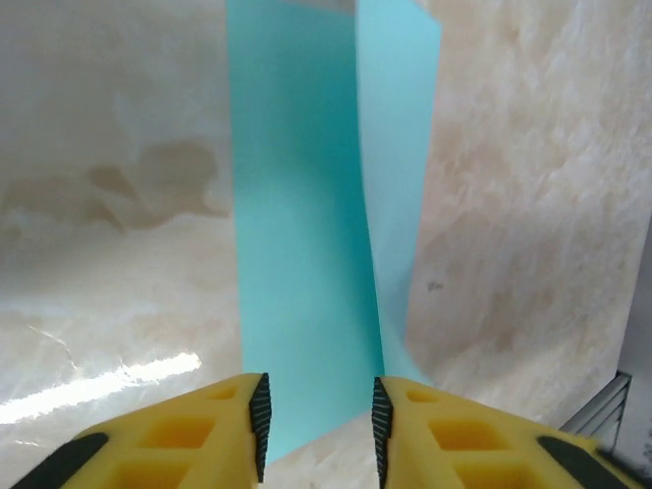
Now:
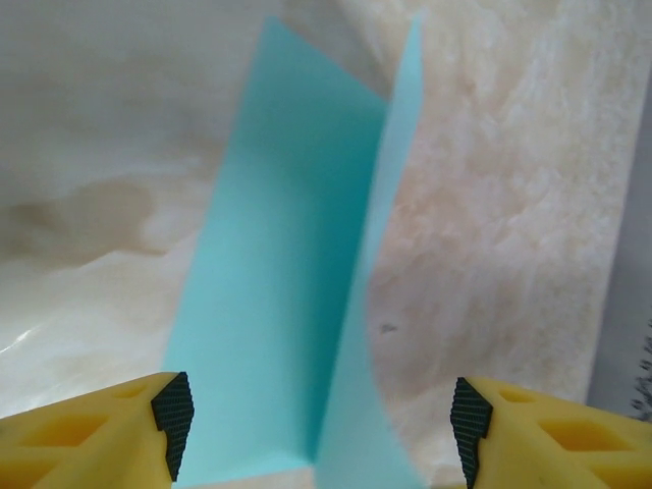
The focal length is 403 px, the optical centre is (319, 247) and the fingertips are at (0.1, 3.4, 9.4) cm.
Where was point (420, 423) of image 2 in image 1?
[464, 379]
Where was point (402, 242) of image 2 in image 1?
[448, 199]
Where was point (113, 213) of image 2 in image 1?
[180, 175]
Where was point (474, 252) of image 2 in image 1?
[516, 208]
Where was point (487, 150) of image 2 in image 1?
[530, 101]
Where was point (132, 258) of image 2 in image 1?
[200, 220]
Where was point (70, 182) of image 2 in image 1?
[140, 144]
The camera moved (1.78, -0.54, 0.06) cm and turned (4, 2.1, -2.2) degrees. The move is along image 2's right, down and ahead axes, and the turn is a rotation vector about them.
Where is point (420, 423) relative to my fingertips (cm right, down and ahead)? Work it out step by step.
In image 1: (464, 379)
Lens distortion: small
With the camera's turn undone = (464, 379) rotated by (-4, -2.1, 2.2) degrees = (445, 414)
Parallax in x = 445 - 420 = 25 px
Pixels from centre = 445 - 319 = 126 px
Depth = (focal length * move right - pixels from centre * move ahead) / parallax = (403 * 1.78 - 126 * 0.06) / 25 = (717.34 - 7.56) / 25 = 709.78 / 25 = 28.4 cm
Right of the camera = (x - centre x) * depth / focal length = (420 - 319) * 28.4 / 403 = 7.1 cm
Down from the camera = (y - centre y) * depth / focal length = (423 - 247) * 28.4 / 403 = 12.4 cm
From the fingertips = (right, down, depth) - fingertips = (7.1, 12.4, 28.4) - (0.1, 3.4, 9.4) = (7.0, 9.0, 19.0) cm
If I closed now, would that point be between the fingertips? no
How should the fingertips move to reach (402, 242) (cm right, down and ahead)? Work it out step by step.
In image 1: (448, 199)
Lens distortion: small
With the camera's turn undone = (448, 199) rotated by (-4, -2.1, 2.2) degrees = (432, 232)
Parallax in x = 432 - 402 = 30 px
Pixels from centre = 432 - 319 = 113 px
Depth = (focal length * move right - pixels from centre * move ahead) / parallax = (403 * 1.78 - 113 * 0.06) / 30 = (717.34 - 6.78) / 30 = 710.56 / 30 = 23.7 cm
Right of the camera = (x - centre x) * depth / focal length = (402 - 319) * 23.7 / 403 = 4.9 cm
Down from the camera = (y - centre y) * depth / focal length = (242 - 247) * 23.7 / 403 = -0.3 cm
From the fingertips = (right, down, depth) - fingertips = (4.9, -0.3, 23.7) - (0.1, 3.4, 9.4) = (4.8, -3.7, 14.3) cm
If I closed now, would that point be between the fingertips? no
